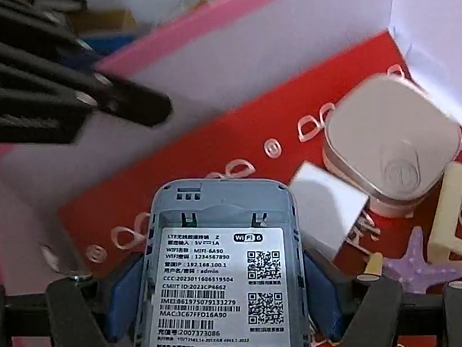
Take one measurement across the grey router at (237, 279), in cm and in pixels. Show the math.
Actual size ~ 4.7 cm
Edges: (143, 278), (304, 280)
Apparent size = sqrt((304 - 143)**2 + (280 - 278)**2) = 161 px
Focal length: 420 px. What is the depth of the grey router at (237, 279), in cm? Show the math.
Distance from the camera = focal length * actual size / apparent size = 420 * 4.7 / 161 = 12.3 cm
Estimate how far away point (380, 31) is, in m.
0.285
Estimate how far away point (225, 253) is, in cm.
12.5
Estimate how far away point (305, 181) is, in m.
0.234
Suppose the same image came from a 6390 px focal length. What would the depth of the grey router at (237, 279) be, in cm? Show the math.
Distance from the camera = focal length * actual size / apparent size = 6390 * 4.7 / 161 = 186.5 cm
